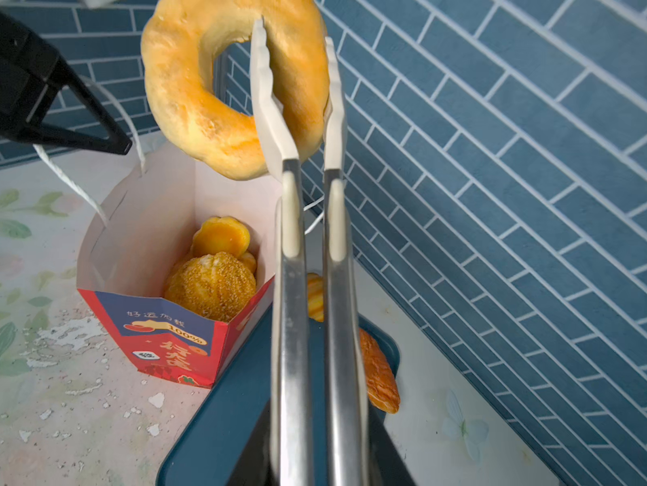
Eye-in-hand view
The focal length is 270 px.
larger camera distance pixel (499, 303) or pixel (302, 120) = pixel (499, 303)
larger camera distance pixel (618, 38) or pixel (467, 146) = pixel (467, 146)
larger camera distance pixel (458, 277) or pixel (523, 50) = pixel (458, 277)
